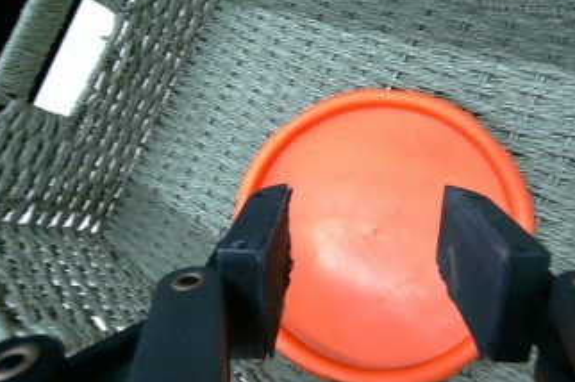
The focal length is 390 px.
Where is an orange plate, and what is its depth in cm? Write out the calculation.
Location: (366, 156)
Endpoints: (312, 373), (435, 99)
Apparent size = sqrt((435 - 312)**2 + (373 - 99)**2) = 300 px
Real size ~ 15.2 cm
Depth = focal length * real size / apparent size = 390 * 15.2 / 300 = 19.8 cm
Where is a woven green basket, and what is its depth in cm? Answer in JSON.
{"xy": [91, 199], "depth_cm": 30.5}
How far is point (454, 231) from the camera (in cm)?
9.2
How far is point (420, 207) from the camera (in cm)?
19.9
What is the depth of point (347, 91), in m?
0.25
